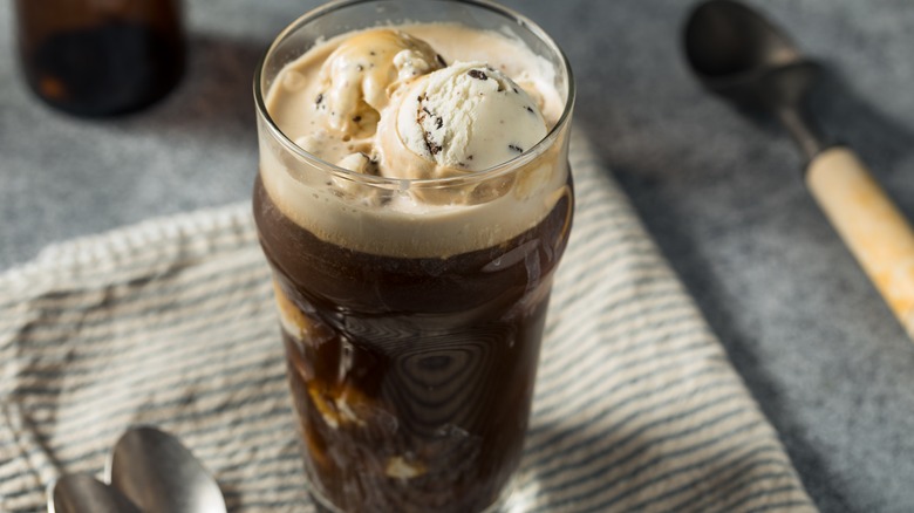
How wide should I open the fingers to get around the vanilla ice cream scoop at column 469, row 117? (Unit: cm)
Approximately 4 centimeters.
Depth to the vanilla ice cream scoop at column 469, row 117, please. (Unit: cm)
I'd estimate 46 centimeters.
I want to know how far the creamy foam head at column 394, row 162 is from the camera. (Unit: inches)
About 18 inches from the camera.
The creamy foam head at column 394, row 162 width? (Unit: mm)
Just about 84 millimeters.
